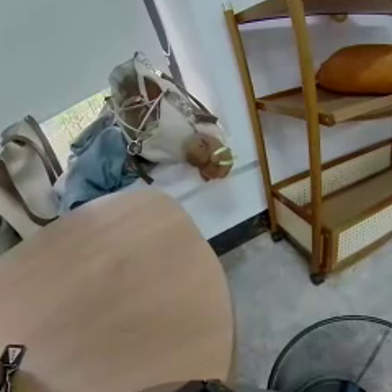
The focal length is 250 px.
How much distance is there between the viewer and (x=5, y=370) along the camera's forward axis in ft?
0.56

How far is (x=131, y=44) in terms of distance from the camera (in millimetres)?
720

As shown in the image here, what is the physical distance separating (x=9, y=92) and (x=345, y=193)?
116.7cm

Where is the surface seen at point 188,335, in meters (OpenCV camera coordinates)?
(-0.006, 0.100, 0.159)

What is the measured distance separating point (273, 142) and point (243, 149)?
0.12 meters

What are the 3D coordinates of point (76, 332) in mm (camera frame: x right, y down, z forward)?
(-117, 123, 196)

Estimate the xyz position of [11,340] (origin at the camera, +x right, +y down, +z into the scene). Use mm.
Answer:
(-219, 153, 216)

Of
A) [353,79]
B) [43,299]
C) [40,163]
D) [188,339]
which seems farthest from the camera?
[40,163]

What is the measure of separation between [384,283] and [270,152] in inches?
20.55

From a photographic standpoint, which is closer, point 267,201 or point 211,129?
point 211,129

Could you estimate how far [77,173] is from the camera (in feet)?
1.86

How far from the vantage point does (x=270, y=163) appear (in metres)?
0.80

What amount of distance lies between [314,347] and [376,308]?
35.9cm

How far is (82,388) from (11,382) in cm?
10.0

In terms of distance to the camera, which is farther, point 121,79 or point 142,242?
point 121,79

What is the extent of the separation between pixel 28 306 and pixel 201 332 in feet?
0.80

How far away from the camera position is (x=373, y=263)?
627 millimetres

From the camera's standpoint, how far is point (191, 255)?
0.766 feet

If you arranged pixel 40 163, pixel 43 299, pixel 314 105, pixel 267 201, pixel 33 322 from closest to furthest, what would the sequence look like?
pixel 33 322 < pixel 43 299 < pixel 314 105 < pixel 40 163 < pixel 267 201

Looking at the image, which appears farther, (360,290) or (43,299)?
(360,290)

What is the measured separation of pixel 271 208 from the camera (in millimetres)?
792

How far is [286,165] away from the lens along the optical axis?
81.8 cm

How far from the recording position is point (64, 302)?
239 millimetres
